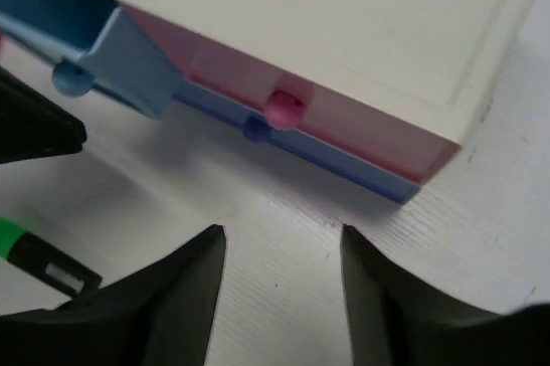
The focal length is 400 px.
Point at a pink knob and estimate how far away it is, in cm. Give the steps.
Pixel: (284, 110)
Endpoints: (267, 104), (301, 121)
Apparent size = √((301 − 267)² + (121 − 104)²) = 38 px
Physical size ≈ 1.8 cm
Distance from the camera = focal length × physical size / apparent size = 400 × 1.8 / 38 = 18.9 cm
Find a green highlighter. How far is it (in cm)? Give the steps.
Pixel: (31, 254)
Endpoints: (30, 274), (49, 243)
Apparent size = √((49 − 30)² + (274 − 243)²) = 36 px
Physical size ≈ 2.7 cm
Distance from the camera = focal length × physical size / apparent size = 400 × 2.7 / 36 = 30.0 cm
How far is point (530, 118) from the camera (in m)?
0.289
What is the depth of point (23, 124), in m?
0.204
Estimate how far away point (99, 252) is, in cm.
31.1
